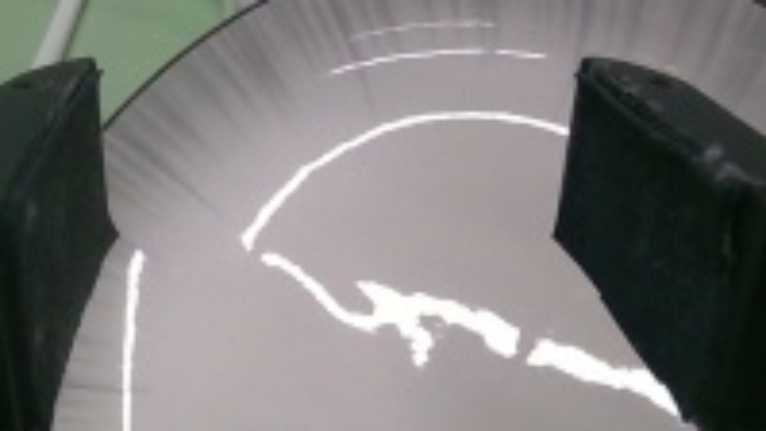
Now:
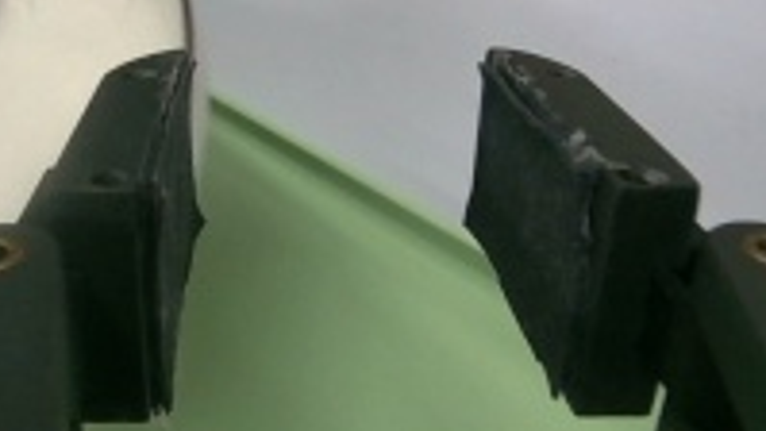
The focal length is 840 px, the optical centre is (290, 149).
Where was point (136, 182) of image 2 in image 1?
on the gripper
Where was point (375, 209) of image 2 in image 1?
out of view
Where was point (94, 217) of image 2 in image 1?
on the gripper
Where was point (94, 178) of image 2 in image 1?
on the gripper
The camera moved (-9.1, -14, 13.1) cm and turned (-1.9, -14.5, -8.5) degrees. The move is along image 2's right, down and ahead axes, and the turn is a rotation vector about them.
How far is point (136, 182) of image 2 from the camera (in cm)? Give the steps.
In image 1: it moves with the camera, so can't triangulate
Depth by eye ≈ 7.9 cm
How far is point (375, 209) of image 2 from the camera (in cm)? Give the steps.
In image 1: out of view, so can't triangulate
Depth by eye ≈ 24.9 cm
